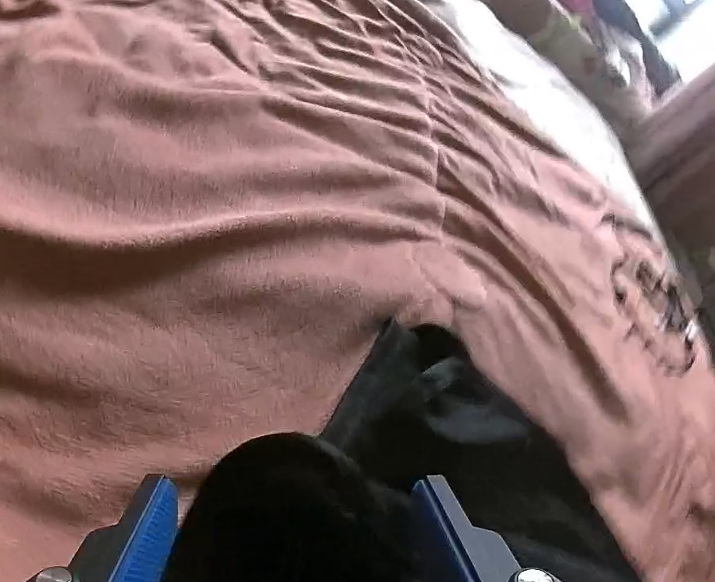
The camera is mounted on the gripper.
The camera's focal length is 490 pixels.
Q1. Can you tell how far point <87, 263> is from the camera?
A1. 16.4cm

Q2. Which is further into the scene, point <301, 371> or point <485, 351>?
A2. point <485, 351>

Q3. The pink bedspread at <45, 160> — depth?
A3. 17.1cm

Q4. Is point <605, 437> further away from the camera than point <655, 316>?
A4. nope

Q5. Estimate how far from the lens point <375, 193> is.
A5. 29.9cm

Q6. Along the viewing direction, how far away is point <509, 190>?
A6. 43.0cm

